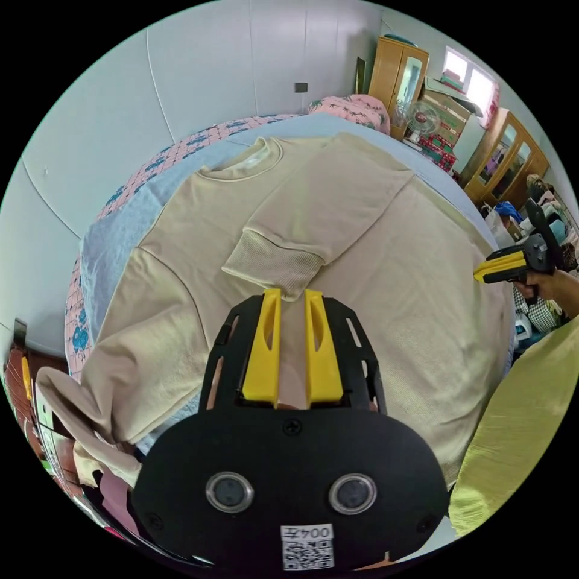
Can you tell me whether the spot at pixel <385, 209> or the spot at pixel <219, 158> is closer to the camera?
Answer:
The spot at pixel <385, 209>
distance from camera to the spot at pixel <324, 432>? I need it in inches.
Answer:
1.7 in
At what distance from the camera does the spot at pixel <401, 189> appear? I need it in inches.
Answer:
13.1 in
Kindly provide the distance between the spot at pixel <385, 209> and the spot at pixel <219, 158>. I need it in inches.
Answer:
18.8 in
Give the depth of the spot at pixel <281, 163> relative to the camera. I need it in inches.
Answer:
13.8 in
